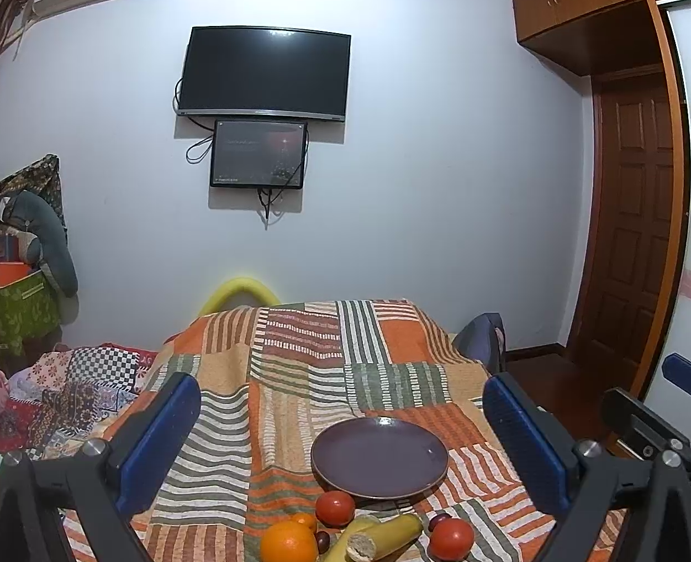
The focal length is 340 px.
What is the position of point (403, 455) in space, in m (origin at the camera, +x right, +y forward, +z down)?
(0.085, 0.448, 0.256)

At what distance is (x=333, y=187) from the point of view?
4.827 feet

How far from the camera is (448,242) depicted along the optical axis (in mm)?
1678

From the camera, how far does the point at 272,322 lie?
0.758 meters

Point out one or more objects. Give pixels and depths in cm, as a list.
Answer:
- empty plate (379, 456): 44.6 cm

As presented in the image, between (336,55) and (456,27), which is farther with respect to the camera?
(456,27)

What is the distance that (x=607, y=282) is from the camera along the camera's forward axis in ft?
5.568

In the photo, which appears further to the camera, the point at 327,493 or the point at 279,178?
the point at 279,178

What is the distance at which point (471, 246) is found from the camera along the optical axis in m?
1.718

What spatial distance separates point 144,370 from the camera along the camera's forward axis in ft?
2.622

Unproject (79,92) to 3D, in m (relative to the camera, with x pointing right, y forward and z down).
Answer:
(-1.250, 1.041, -0.885)

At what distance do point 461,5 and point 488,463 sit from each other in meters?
2.092

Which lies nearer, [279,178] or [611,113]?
[279,178]

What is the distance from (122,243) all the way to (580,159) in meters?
2.720

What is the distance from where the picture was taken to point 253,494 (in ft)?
1.205

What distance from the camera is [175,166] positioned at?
127.8 centimetres

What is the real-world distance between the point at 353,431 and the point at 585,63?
239.7 centimetres

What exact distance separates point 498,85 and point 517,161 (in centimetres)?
44.9
